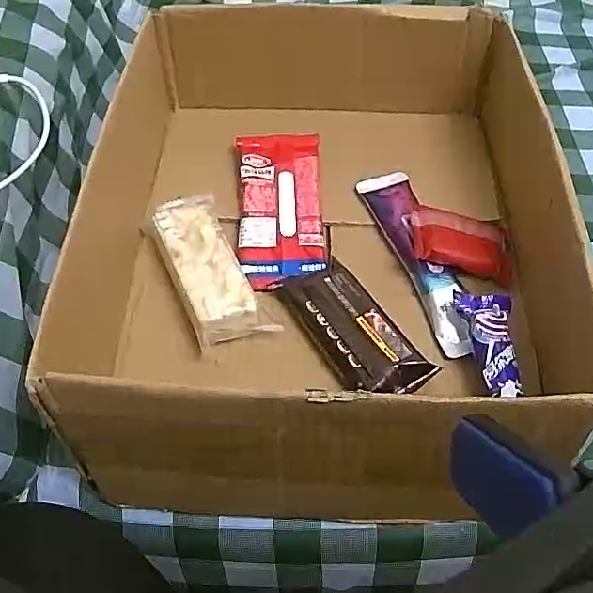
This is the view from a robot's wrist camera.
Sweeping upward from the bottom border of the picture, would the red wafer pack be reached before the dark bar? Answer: No
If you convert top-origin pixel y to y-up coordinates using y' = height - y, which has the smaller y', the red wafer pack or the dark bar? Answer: The dark bar
